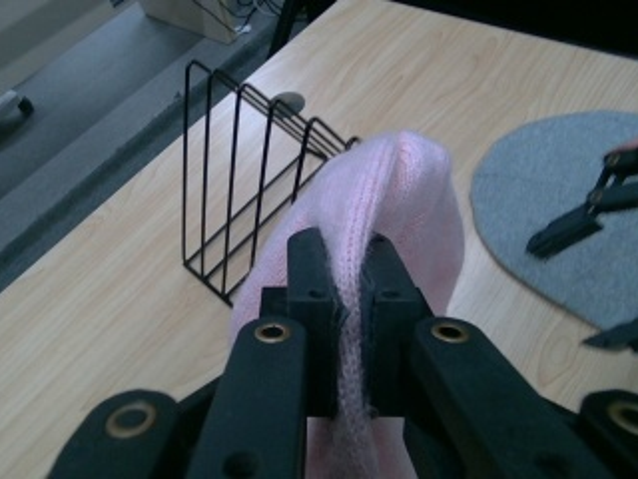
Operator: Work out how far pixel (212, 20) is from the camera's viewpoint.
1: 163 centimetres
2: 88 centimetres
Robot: 1: 163 centimetres
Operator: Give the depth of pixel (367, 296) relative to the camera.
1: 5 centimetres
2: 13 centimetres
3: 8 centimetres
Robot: 3: 8 centimetres
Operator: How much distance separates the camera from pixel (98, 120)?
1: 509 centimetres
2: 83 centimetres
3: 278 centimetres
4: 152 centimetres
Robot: 4: 152 centimetres
